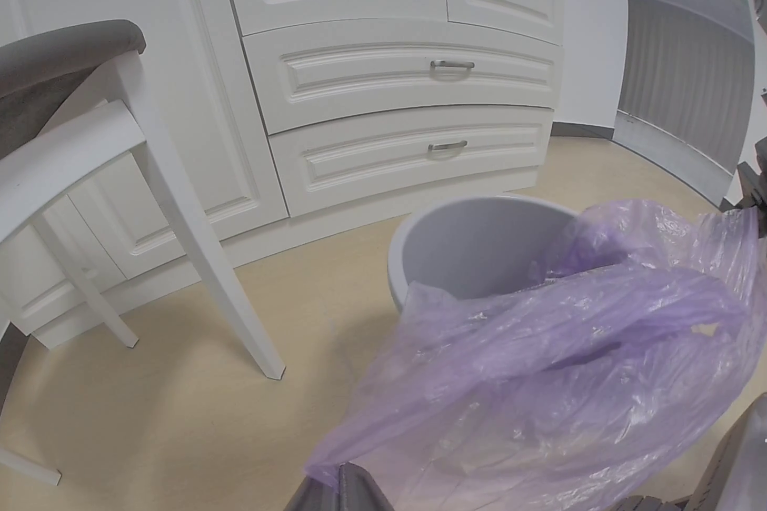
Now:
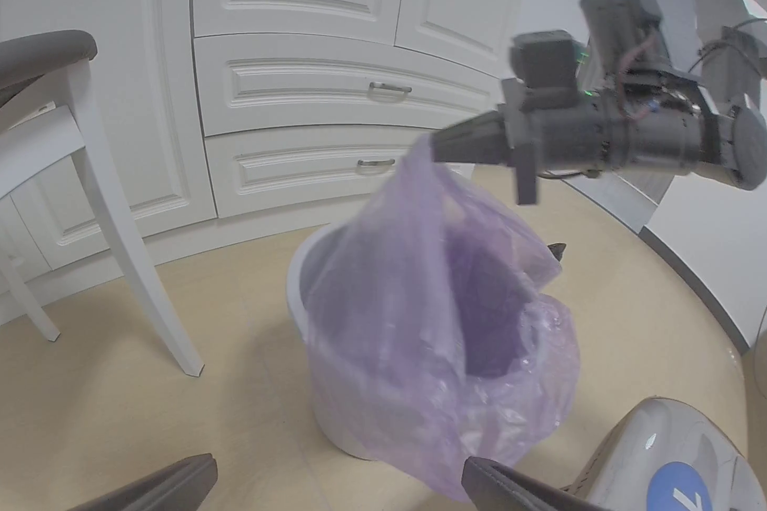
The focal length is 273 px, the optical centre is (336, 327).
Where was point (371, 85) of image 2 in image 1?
[432, 64]
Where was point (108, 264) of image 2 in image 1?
[184, 270]
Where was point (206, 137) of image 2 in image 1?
[269, 135]
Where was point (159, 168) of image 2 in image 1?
[226, 172]
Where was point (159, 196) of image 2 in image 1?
[229, 199]
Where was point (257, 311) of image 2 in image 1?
[338, 310]
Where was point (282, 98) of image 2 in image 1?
[342, 87]
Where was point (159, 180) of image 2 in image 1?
[227, 183]
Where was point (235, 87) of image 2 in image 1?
[292, 81]
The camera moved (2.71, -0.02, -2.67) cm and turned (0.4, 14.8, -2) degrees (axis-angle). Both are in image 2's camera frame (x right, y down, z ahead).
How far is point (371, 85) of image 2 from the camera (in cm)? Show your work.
Same point in image 1: (432, 64)
Lens distortion: too large to triangulate
Depth by eye ~ 45.7 cm
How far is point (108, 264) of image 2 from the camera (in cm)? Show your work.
Same point in image 1: (184, 270)
Lens distortion: too large to triangulate
Depth by eye ~ 49.8 cm
